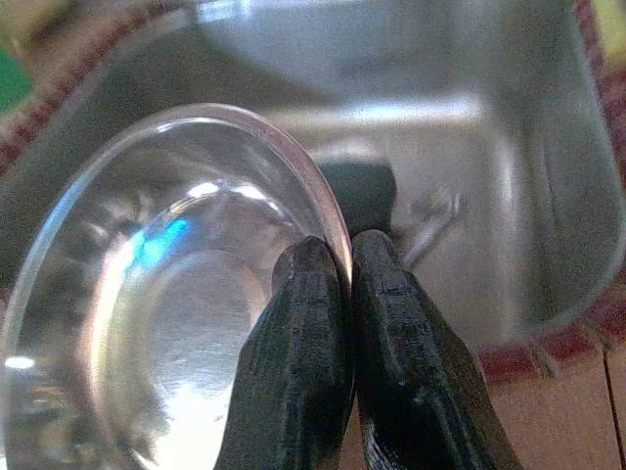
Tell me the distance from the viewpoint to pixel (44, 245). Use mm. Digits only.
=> 163
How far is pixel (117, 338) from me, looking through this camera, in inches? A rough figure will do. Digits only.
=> 7
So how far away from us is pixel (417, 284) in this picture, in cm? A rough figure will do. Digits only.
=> 7
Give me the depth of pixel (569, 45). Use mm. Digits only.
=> 238
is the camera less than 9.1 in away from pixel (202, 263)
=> Yes.
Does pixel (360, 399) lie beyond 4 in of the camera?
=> No.
